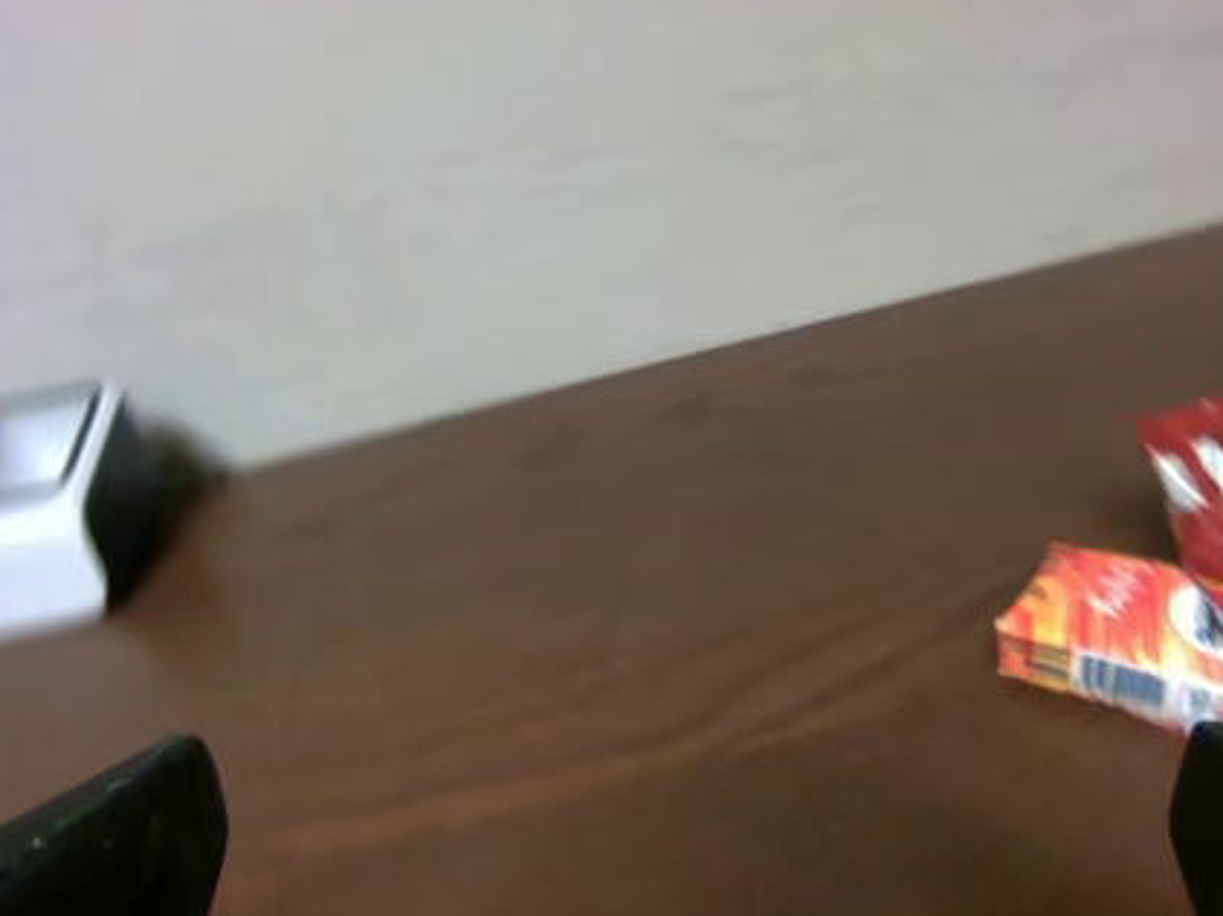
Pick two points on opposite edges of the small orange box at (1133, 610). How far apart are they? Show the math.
Actual size ~ 5.0 cm
Edges: (1104, 702), (1149, 561)
Size in the image = sqrt((1149 - 1104)**2 + (702 - 561)**2) = 148 px
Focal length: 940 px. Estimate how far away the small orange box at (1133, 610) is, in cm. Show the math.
Depth = focal length * actual size / size in the image = 940 * 5.0 / 148 = 31.8 cm
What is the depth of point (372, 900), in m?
0.299
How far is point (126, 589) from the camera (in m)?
0.491
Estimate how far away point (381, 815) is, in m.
0.329
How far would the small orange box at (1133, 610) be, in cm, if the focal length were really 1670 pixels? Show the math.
Depth = focal length * actual size / size in the image = 1670 * 5.0 / 148 = 56.4 cm
